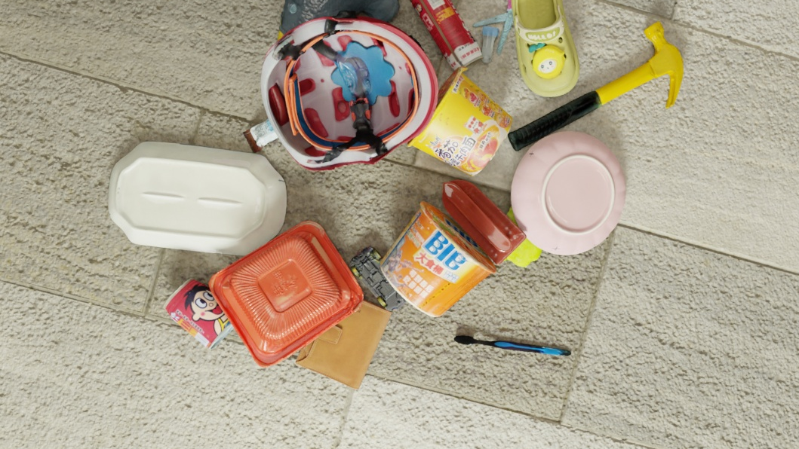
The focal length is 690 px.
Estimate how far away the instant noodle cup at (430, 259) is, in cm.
101.8
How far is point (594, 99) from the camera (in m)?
1.065
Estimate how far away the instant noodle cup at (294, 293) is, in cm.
100.9
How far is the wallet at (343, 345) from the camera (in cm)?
106.4
